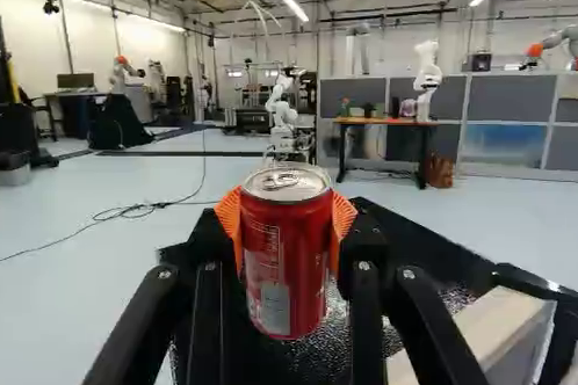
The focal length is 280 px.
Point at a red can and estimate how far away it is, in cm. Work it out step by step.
Pixel: (280, 290)
Endpoints: (286, 165), (286, 338)
Span in pixels = 338 − 165 = 173 px
Actual span ≈ 11.0 cm
Distance from the camera = focal length × actual span / span in pixels = 280 × 11.0 / 173 = 17.8 cm
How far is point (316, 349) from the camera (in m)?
0.33
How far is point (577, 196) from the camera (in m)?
2.74
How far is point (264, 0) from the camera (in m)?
7.54
